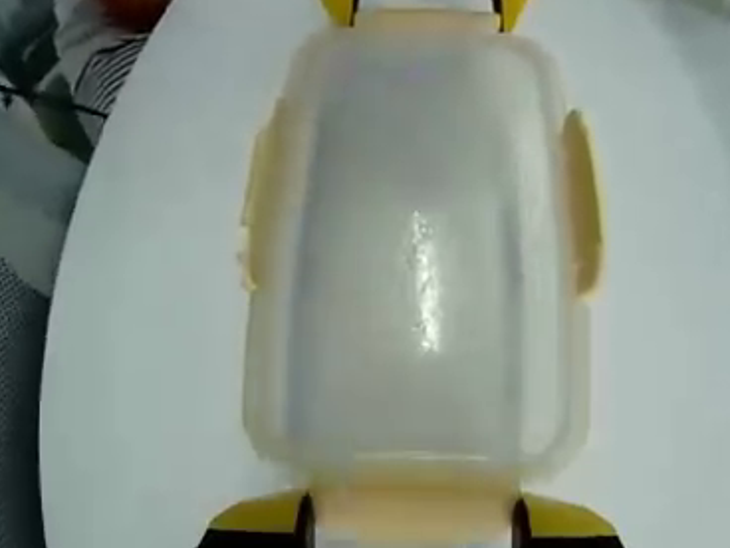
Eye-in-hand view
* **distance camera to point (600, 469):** 6.7in.
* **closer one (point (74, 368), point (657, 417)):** Point (657, 417).
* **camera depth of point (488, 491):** 4.1in.
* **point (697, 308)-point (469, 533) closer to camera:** Point (469, 533).
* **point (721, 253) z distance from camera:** 8.0in.
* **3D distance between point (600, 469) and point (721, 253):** 6.6in.
